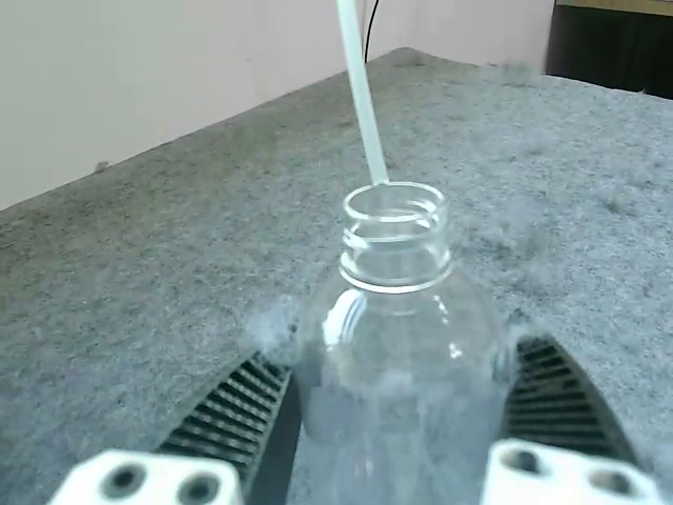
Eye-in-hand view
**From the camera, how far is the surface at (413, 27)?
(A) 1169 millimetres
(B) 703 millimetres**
B

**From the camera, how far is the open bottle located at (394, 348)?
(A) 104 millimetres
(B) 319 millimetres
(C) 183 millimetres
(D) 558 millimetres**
A

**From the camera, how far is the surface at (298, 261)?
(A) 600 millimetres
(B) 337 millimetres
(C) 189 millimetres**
B

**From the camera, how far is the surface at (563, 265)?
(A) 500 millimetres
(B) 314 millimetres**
B

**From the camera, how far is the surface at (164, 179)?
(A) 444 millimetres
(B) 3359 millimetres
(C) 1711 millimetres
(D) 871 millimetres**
A

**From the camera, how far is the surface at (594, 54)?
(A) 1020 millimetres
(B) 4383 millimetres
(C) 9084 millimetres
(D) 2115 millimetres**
A

